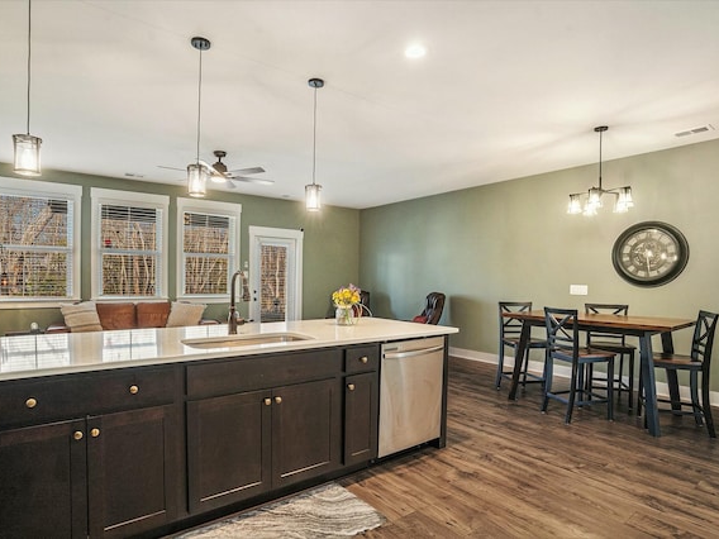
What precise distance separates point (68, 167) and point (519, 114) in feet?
19.2

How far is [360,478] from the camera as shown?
2718mm

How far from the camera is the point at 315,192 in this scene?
3.45 meters

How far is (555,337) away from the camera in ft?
13.7

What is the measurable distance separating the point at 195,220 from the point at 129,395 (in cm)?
562

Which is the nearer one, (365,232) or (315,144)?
(315,144)

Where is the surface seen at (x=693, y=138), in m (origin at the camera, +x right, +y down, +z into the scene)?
(3.49, -1.37, 4.51)

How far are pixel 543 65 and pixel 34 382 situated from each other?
350cm

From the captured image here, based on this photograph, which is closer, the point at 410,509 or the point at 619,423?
the point at 410,509

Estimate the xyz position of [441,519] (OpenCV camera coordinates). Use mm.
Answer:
(443, 1364, 2303)

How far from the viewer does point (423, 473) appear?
9.27 ft

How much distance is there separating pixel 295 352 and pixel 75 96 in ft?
9.79

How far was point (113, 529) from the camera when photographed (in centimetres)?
185

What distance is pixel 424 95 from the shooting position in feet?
11.4

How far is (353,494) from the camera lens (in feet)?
8.27

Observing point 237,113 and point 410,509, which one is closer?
point 410,509

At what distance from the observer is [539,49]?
2792mm

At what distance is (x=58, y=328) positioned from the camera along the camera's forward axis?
5353 mm

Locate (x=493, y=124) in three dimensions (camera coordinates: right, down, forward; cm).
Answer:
(129, -141, 413)

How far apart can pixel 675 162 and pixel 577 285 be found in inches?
68.8

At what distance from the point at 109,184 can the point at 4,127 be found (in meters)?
2.16

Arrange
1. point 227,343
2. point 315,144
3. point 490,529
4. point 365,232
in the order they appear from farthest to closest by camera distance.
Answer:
point 365,232 → point 315,144 → point 227,343 → point 490,529

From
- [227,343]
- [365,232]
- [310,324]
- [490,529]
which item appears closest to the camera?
[490,529]
